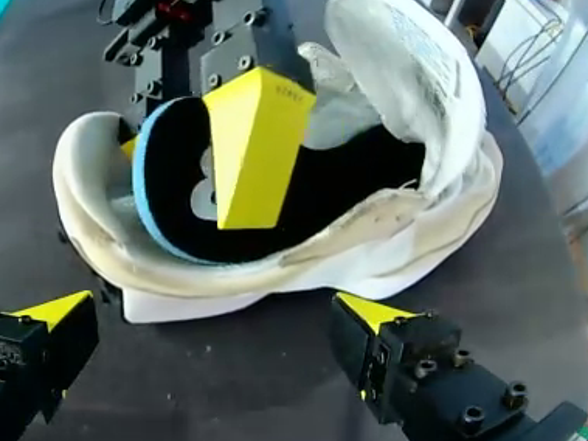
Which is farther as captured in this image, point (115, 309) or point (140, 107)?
point (115, 309)

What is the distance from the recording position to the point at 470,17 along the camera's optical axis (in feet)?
5.363

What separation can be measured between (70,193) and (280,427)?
172 millimetres

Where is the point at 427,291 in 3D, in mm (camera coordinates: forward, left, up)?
(223, -99, -53)

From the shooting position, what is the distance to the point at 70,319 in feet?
0.237

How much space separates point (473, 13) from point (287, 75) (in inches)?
91.17

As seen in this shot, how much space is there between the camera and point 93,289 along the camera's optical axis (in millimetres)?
177

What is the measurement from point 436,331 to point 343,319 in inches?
1.32

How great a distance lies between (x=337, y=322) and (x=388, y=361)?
0.105 ft

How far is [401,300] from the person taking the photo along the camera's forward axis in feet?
0.709

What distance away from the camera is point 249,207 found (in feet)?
0.295

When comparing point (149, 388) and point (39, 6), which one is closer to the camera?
point (149, 388)

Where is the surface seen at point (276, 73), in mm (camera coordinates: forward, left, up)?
(77, 3, 37)

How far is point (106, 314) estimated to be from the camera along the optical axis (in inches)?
6.82

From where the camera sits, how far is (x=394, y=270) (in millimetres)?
182

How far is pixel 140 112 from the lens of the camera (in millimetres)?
122

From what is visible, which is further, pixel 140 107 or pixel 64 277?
pixel 64 277

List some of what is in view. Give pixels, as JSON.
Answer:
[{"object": "insole", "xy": [179, 176]}]
